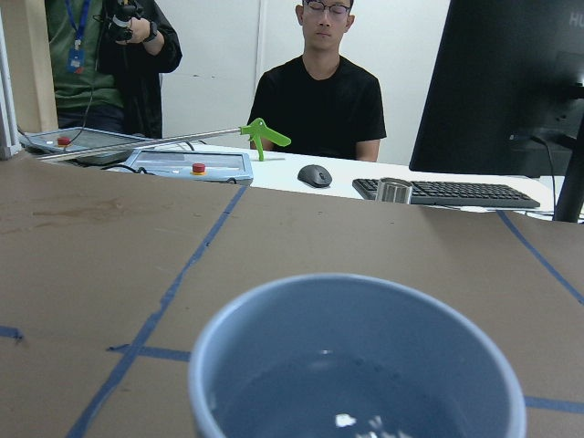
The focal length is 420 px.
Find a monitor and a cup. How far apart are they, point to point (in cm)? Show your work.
Monitor: at (505, 91), depth ≈ 68.4 cm
Cup: at (319, 355), depth ≈ 16.9 cm
Offset across the image ≈ 42.4 cm
Depth offset = 68.4 − 16.9 = 51.5 cm
Total distance = √(offset across the image² + depth offset²) = √(42.4² + 51.5²) = 66.7 cm
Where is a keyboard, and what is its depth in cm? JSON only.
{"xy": [429, 192], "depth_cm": 102.6}
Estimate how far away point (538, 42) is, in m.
0.665
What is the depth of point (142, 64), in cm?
164.0
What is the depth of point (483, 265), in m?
0.490
